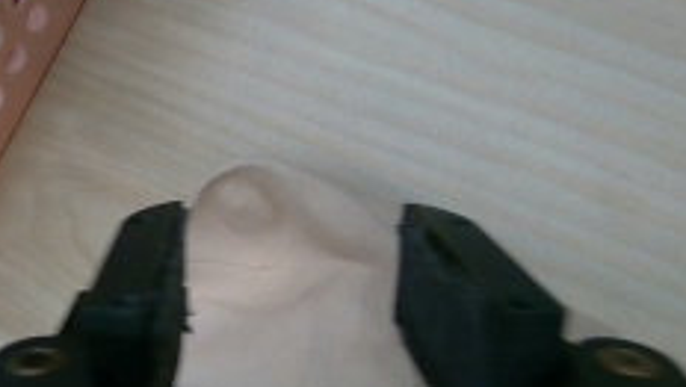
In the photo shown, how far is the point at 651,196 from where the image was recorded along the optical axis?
208mm

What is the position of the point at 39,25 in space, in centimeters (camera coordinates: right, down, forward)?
(-9.9, -5.5, 19.8)

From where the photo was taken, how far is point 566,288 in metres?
0.202

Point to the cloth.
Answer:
(276, 228)

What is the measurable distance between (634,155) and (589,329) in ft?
0.179

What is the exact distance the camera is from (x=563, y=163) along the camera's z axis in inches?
8.25

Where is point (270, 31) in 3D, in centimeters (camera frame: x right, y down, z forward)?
(-2.5, -5.5, 21.9)

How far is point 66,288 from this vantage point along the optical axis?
0.200 meters

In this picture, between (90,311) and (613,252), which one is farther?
(613,252)

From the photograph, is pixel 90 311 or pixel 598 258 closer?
pixel 90 311

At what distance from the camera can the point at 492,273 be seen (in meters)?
0.083

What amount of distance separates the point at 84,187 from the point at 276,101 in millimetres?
71

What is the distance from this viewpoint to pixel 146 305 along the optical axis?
7.1 centimetres

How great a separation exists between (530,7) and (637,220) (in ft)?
0.243

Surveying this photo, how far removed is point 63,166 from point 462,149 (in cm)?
13.2

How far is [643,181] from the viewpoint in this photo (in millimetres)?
209

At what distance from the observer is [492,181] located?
208 mm
